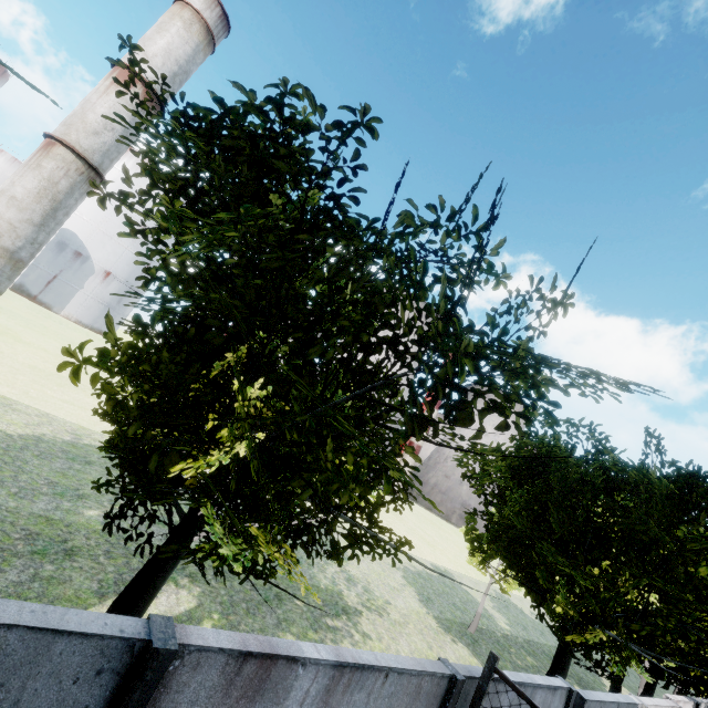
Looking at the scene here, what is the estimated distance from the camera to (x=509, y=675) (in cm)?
403

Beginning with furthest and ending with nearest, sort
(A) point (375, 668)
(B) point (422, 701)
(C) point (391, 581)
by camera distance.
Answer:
1. (C) point (391, 581)
2. (B) point (422, 701)
3. (A) point (375, 668)

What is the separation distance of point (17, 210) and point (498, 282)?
45.9 metres

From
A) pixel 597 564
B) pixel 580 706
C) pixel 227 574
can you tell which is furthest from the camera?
pixel 597 564

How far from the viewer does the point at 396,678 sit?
9.50ft

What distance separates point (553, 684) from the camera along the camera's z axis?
4.55 m

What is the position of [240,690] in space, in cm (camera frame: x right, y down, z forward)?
(-69, 204, 214)

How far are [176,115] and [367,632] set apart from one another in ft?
48.9

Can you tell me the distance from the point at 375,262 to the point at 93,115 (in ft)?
148

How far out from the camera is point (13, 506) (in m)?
8.55

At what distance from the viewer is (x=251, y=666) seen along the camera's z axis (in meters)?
2.17

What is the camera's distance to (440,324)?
263 cm

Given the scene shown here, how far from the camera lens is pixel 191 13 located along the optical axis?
40.0 metres

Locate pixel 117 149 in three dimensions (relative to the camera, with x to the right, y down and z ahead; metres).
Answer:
(-25.62, -22.14, 38.41)

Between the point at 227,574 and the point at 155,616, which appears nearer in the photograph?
the point at 155,616

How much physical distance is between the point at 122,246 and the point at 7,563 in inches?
3081

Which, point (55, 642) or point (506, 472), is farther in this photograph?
point (506, 472)

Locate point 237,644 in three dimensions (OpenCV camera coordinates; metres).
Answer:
(-0.71, 1.76, 2.15)

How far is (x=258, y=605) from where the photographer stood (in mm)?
10094

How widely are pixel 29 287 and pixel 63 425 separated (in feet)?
218

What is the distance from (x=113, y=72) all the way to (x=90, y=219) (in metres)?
37.7

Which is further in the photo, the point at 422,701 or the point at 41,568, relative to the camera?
the point at 41,568

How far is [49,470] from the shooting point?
11.0 metres
